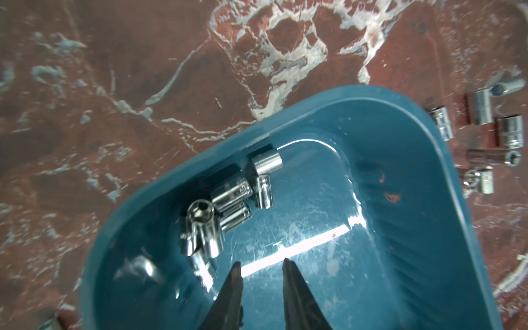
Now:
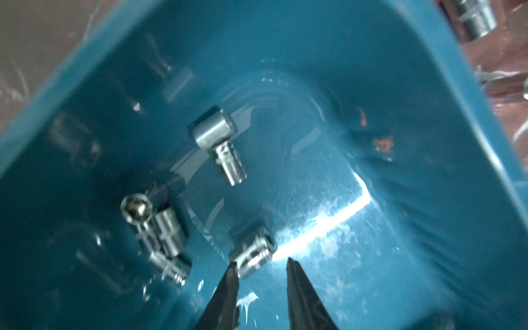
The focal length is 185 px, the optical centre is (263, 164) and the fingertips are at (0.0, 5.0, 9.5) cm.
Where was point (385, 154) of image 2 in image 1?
[391, 203]
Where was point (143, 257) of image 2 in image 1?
[179, 255]
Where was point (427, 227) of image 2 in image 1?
[406, 260]
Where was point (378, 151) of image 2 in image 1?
[386, 200]
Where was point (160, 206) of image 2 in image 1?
[215, 212]
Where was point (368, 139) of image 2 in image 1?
[380, 191]
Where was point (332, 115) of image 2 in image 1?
[355, 168]
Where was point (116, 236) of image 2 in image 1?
[167, 234]
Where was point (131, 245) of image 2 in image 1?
[173, 243]
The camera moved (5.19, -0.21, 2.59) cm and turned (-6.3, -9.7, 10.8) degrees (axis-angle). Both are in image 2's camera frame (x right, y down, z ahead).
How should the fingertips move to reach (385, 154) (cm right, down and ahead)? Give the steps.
Same point in image 1: (391, 203)
Lens distortion: small
Without the rotation = (391, 203) rotated by (6.3, 9.7, -10.8) degrees = (446, 155)
Shift in x = 446 - 385 = 61 px
Pixels from centre = 446 - 263 = 183 px
Depth = (focal length * move right - pixels from centre * move ahead) / shift = (185 * 5.19 - 183 * 2.59) / 61 = (960.15 - 473.97) / 61 = 486.18 / 61 = 8.0 cm
Right of the camera = (x - centre x) * depth / focal length = (385 - 263) * 8.0 / 185 = 5.3 cm
Down from the camera = (y - centre y) * depth / focal length = (154 - 164) * 8.0 / 185 = -0.4 cm
Offset = (right, down, depth) - fingertips = (5.3, -0.4, 8.0) - (0.0, 5.0, 9.5) = (5.3, -5.4, -1.5) cm
If I closed now, would that point be between the fingertips? no
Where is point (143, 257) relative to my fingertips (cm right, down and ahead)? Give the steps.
Same point in image 1: (179, 255)
Lens distortion: small
Without the rotation = (179, 255) rotated by (6.3, 9.7, -10.8) degrees = (232, 237)
Shift in x = 232 - 143 = 89 px
Pixels from centre = 232 - 263 = -31 px
Depth = (focal length * move right - pixels from centre * move ahead) / shift = (185 * 5.19 - (-31) * 2.59) / 89 = (960.15 - (-80.29)) / 89 = 1040.44 / 89 = 11.7 cm
Right of the camera ≈ -7.6 cm
Down from the camera ≈ 5.5 cm
Offset = (right, down, depth) - fingertips = (-7.6, 5.5, 11.7) - (0.0, 5.0, 9.5) = (-7.6, 0.5, 2.2) cm
If I closed now, would that point be between the fingertips? no
